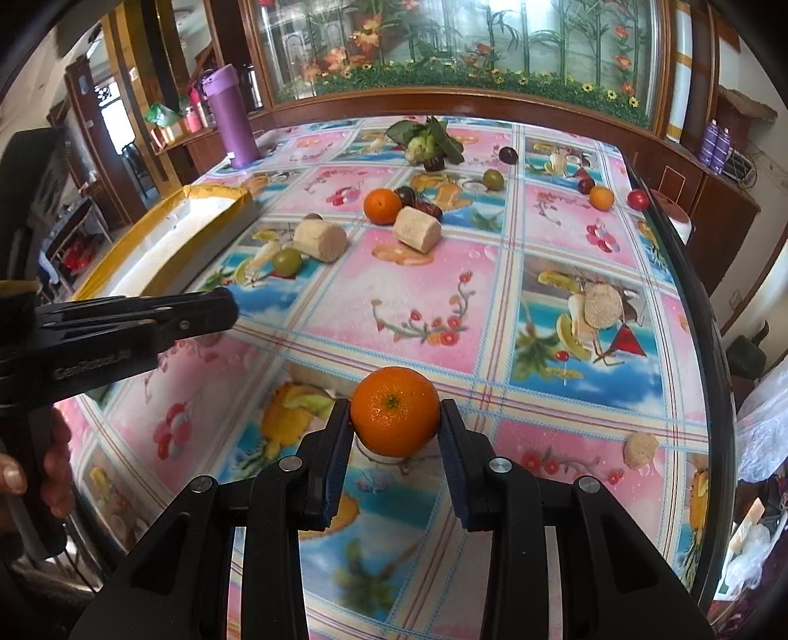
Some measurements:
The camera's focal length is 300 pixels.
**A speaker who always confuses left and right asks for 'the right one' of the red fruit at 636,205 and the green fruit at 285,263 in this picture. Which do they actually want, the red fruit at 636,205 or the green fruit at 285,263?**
the green fruit

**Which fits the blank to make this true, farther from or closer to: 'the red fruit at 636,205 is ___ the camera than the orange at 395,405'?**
farther from

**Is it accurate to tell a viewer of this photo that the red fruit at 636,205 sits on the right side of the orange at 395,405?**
yes

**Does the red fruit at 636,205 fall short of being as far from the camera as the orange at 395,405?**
no

